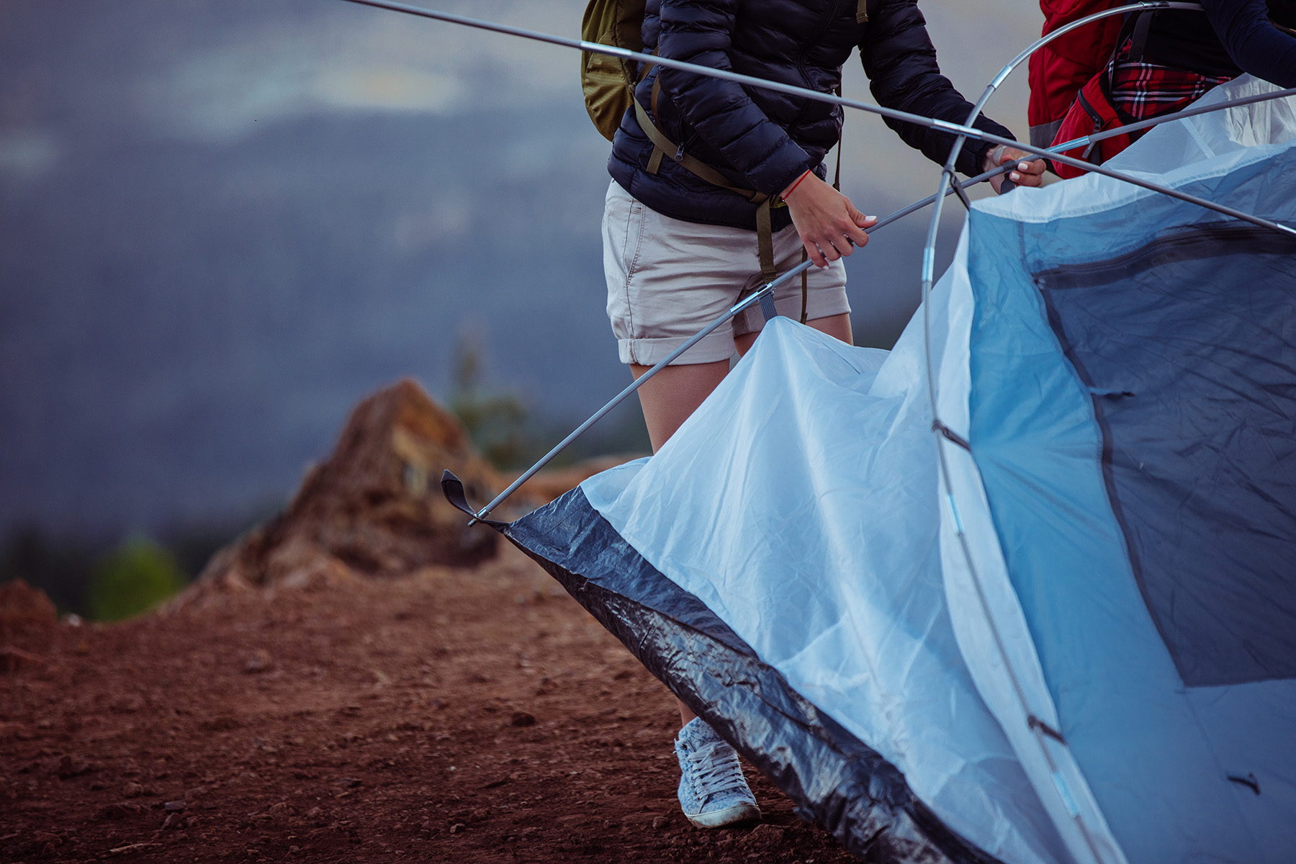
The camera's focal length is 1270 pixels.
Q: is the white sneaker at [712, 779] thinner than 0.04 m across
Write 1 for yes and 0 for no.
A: 0
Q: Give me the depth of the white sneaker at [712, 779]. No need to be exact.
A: 1.9 m
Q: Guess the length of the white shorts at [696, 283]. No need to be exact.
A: 0.4 m
